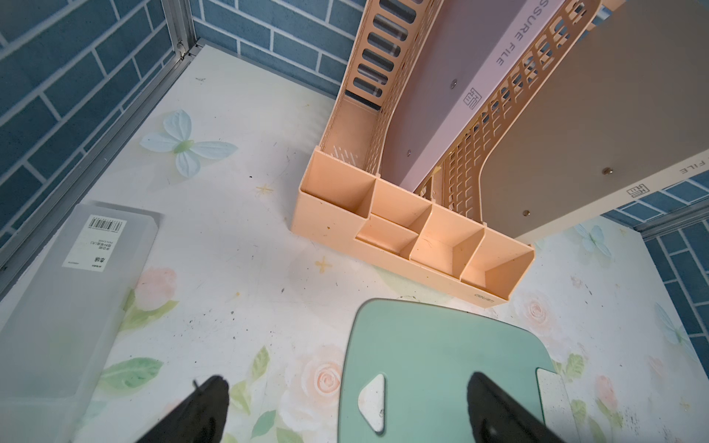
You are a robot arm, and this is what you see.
does the gripper need to shift left to line up with the box at pixel (76, 288) yep
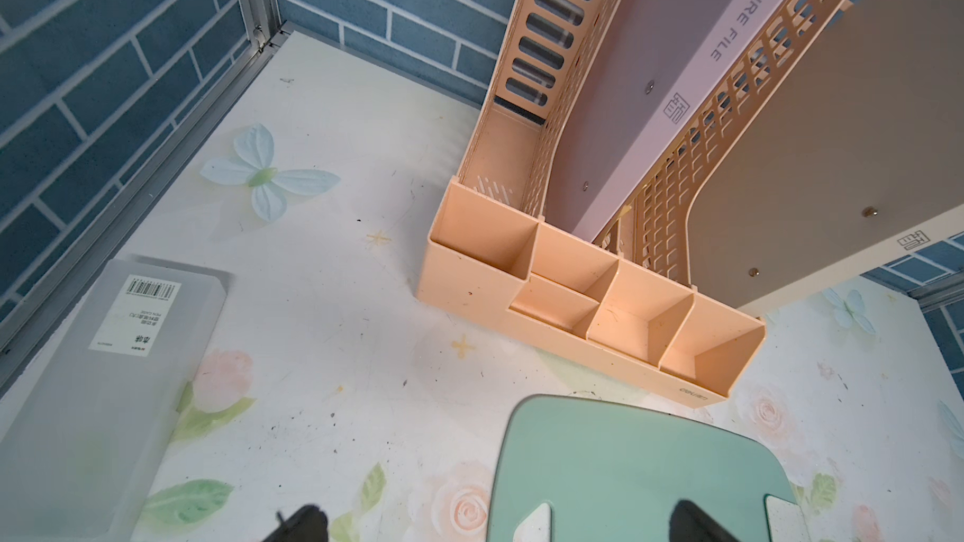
does the gripper need to shift left to line up with the peach file organiser at pixel (594, 286) nope
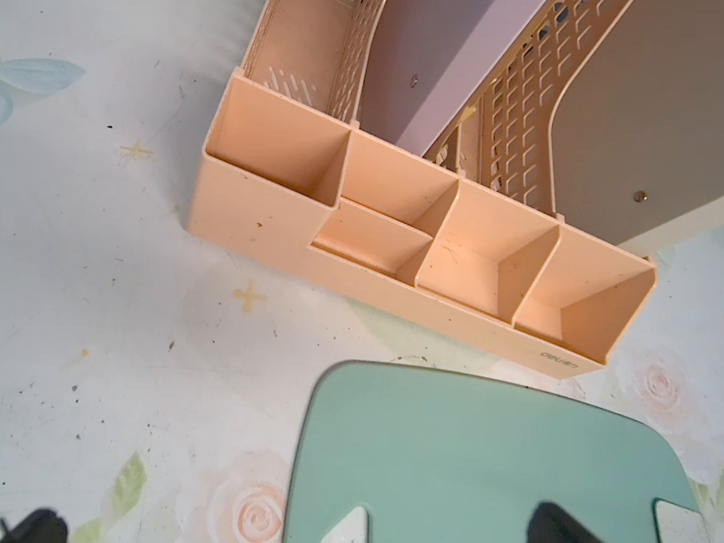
does the gripper need to shift left to line up with the peach file organiser at pixel (425, 229) nope
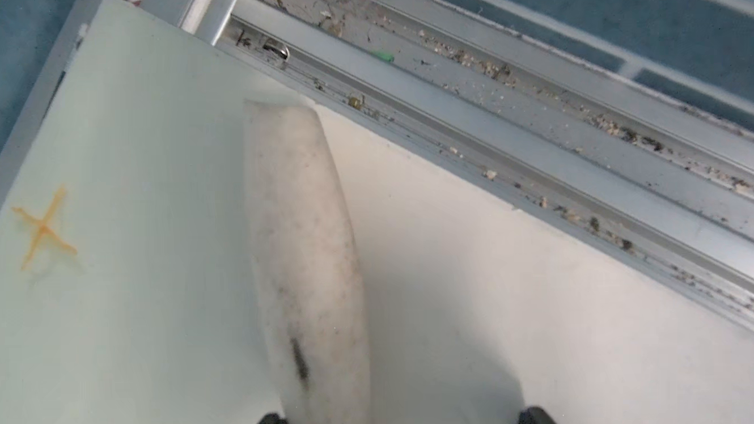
does the gripper need to shift left to line up with the slim cream handle at pixel (309, 268) yep
